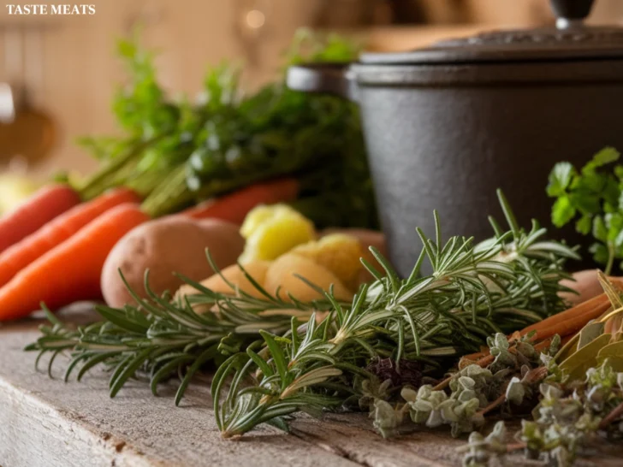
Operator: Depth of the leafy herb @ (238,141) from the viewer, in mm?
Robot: 935mm
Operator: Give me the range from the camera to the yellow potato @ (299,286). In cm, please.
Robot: 69.4cm
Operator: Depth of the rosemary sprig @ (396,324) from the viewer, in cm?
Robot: 57.0cm
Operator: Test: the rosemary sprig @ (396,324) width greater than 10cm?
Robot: no
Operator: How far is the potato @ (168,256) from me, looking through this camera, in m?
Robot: 0.749m
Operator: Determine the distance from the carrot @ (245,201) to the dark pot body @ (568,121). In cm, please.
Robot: 30.7cm
